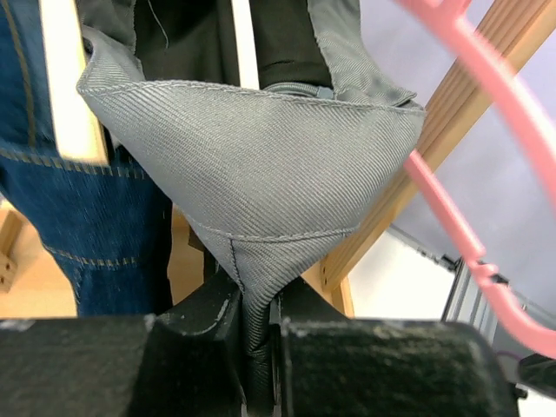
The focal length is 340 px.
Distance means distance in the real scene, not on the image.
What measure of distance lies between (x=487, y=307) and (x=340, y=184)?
0.705 meters

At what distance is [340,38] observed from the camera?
0.222 meters

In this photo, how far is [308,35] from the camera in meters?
0.210

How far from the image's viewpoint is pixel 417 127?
0.384 feet

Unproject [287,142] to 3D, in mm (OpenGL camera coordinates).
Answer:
(3, 18, -88)

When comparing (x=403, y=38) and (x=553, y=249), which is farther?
(x=553, y=249)

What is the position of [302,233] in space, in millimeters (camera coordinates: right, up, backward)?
(7, -5, -89)

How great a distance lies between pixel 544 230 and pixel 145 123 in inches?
27.25

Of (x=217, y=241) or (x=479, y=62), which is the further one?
(x=479, y=62)

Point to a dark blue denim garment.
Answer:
[88,218]

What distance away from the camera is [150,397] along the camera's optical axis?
0.033 meters

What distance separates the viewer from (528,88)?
45.3 cm

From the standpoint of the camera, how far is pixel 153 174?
95 millimetres

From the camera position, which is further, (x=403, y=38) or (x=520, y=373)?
(x=403, y=38)

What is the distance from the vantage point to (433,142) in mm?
298

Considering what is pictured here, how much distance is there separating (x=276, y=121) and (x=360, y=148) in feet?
0.087

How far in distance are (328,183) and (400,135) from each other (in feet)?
0.121

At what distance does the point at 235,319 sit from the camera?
2.86 inches
